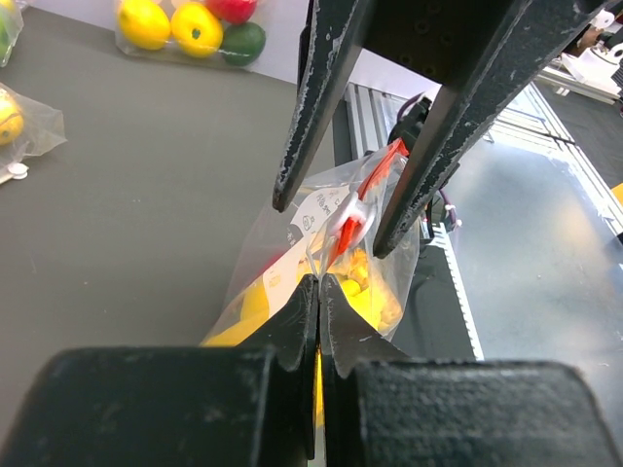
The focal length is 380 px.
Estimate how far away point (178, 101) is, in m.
0.55
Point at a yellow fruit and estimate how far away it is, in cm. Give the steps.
Position in the image: (143, 21)
Edge pixels: (119, 25), (169, 25)
Size in pixels = 169 - 119 = 50 px
Real size: about 7.0 cm
Depth = focal length * real size / size in pixels = 380 * 7.0 / 50 = 53.2 cm
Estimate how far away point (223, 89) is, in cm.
60.2
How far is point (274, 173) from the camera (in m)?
0.52
